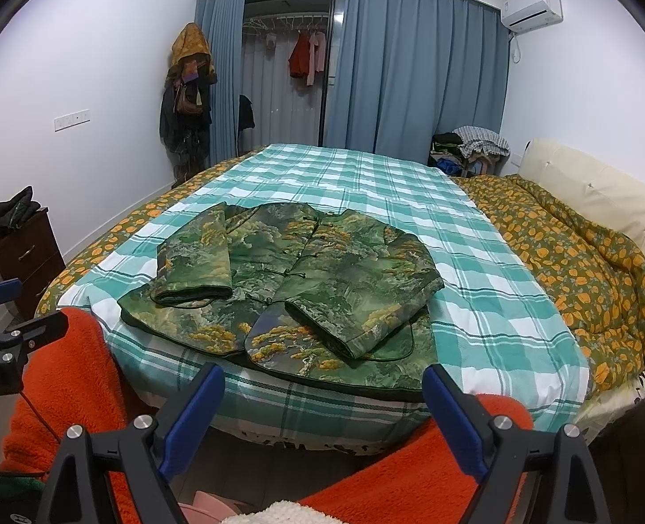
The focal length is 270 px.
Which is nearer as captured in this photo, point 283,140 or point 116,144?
point 116,144

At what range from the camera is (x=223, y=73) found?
7.224 feet

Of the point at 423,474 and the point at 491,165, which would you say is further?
the point at 491,165

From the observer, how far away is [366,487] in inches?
8.44

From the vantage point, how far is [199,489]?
0.514m

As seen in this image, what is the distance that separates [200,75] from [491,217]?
101.06 inches

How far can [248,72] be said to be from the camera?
11.491 feet

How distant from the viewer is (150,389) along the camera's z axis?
14.56 inches

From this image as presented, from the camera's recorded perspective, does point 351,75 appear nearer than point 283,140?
Yes

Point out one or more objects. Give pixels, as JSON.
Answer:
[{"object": "orange-flowered quilt", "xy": [593, 265]}]

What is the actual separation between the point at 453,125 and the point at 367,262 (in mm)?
2566

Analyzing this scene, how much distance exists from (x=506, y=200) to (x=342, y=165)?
3.002ft

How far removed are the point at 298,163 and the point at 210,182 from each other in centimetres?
52.7

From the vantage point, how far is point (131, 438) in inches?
2.30

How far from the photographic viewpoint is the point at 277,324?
1.327 feet

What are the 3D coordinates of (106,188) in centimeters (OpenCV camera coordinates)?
(-179.7, -67.0, 172.1)

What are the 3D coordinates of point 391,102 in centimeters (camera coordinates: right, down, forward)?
(64.6, -152.6, 222.8)

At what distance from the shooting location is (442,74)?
6.594 ft
